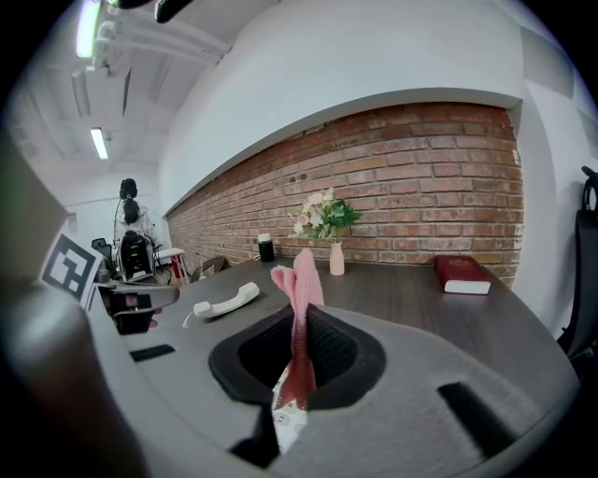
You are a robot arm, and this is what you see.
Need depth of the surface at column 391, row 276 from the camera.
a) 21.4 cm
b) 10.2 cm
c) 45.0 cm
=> c)
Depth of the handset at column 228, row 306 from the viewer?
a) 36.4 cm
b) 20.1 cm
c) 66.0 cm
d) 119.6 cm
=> a)
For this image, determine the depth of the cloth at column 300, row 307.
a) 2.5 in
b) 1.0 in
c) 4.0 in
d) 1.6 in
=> c)
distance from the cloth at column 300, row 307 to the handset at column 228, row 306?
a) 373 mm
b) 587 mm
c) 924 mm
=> a)
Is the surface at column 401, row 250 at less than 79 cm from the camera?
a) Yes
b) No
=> a)
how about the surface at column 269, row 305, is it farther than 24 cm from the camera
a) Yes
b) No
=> a)
